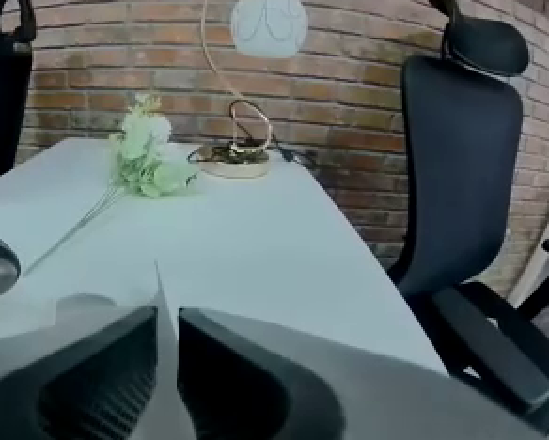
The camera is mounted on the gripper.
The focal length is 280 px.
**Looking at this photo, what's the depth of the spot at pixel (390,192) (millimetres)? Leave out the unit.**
896

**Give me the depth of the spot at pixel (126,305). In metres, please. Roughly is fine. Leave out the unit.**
0.23

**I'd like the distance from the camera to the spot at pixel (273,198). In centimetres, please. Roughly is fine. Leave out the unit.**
47

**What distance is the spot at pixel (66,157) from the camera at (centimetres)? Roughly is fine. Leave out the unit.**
48

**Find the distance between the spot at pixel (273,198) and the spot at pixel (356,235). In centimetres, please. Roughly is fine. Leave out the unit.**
14

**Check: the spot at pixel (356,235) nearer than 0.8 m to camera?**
yep

